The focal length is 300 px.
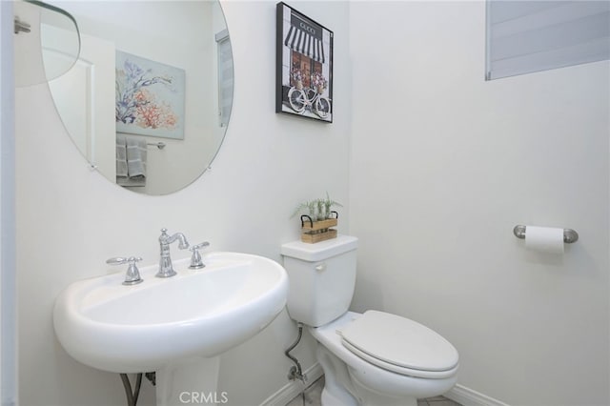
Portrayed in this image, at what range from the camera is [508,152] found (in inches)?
52.1

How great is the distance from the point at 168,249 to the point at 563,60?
163 centimetres

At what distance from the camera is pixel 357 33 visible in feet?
5.70

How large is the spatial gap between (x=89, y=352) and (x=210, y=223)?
574mm

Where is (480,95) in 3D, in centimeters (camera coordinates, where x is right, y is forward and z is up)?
(79, 138, 48)

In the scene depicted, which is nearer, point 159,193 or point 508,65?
point 159,193

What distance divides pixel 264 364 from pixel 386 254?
0.84 metres

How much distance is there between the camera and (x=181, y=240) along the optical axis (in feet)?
3.07

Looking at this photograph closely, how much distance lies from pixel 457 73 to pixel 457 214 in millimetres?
667

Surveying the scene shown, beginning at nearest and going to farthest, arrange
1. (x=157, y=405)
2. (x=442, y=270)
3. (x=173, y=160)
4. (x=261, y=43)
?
(x=157, y=405)
(x=173, y=160)
(x=261, y=43)
(x=442, y=270)

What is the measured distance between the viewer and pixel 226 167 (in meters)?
1.18

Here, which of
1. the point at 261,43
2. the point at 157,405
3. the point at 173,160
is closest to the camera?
the point at 157,405

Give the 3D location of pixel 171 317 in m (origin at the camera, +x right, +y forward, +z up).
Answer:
(-0.38, 0.86, -0.32)

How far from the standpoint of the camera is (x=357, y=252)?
1820 mm

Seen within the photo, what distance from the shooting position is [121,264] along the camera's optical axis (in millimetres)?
864

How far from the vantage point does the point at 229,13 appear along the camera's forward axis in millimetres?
1159

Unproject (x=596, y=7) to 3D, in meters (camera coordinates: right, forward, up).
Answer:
(1.11, 1.16, 0.75)

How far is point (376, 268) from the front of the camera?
1.74 meters

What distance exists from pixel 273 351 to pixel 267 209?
0.65 metres

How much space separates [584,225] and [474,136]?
0.54 meters

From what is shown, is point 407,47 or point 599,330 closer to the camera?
point 599,330

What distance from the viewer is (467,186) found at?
143cm

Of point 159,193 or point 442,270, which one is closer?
point 159,193
